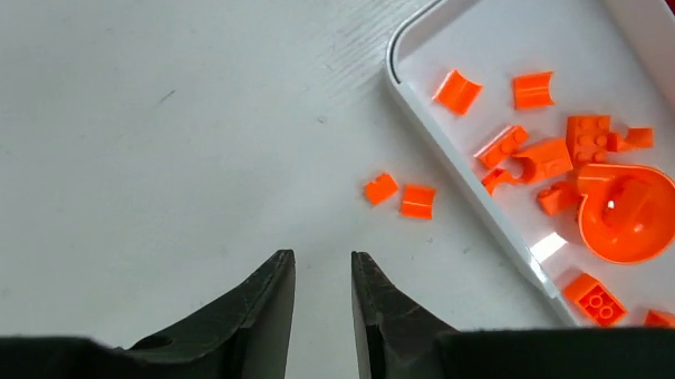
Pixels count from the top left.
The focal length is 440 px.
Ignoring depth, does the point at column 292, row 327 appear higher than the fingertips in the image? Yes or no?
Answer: no
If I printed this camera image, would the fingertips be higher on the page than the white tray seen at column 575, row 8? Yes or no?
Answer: no
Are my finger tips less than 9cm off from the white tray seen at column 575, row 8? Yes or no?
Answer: no
